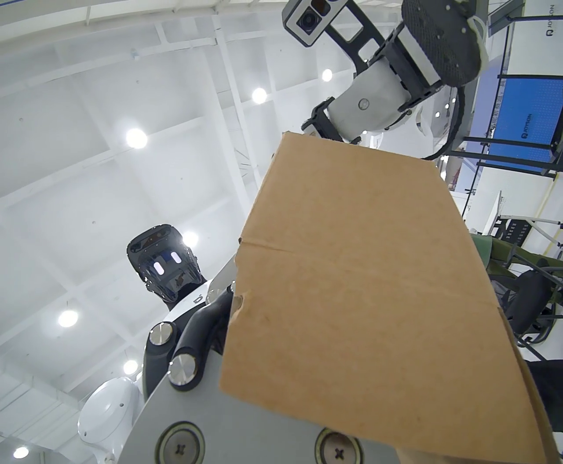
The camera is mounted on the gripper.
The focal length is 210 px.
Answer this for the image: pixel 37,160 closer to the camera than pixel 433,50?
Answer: no
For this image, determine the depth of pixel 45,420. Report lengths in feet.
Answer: about 11.9 feet
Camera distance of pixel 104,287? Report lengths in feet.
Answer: about 10.5 feet
